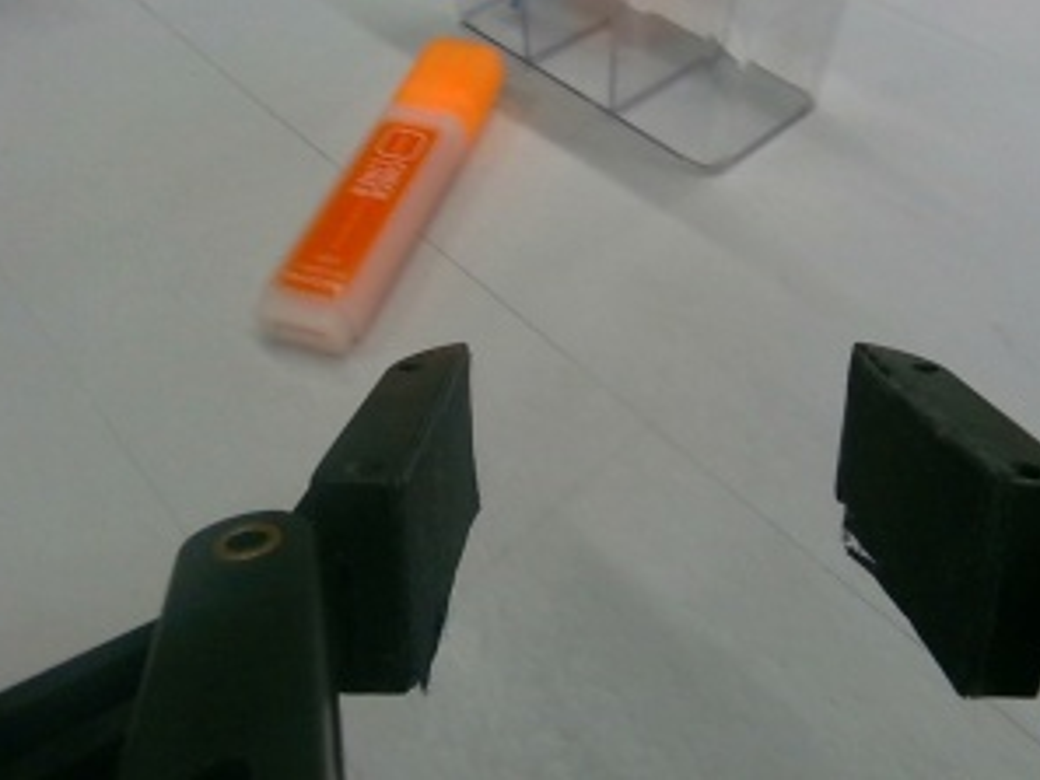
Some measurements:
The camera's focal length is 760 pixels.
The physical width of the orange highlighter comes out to 0.025 m.
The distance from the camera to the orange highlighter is 0.187 m.
